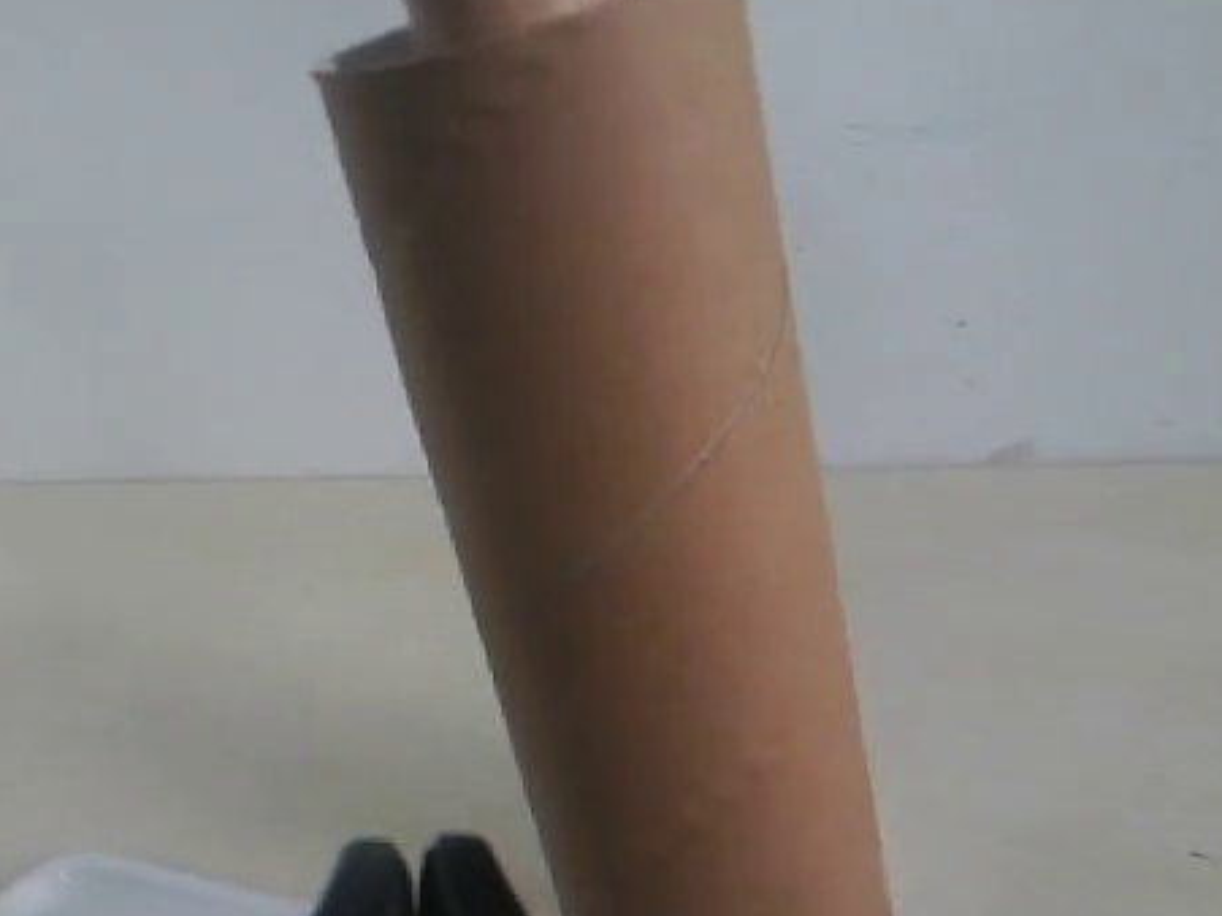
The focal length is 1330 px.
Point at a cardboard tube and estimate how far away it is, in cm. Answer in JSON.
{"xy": [564, 180], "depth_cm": 14.1}
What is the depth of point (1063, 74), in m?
0.492
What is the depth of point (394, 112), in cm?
14.6
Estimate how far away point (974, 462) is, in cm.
58.9
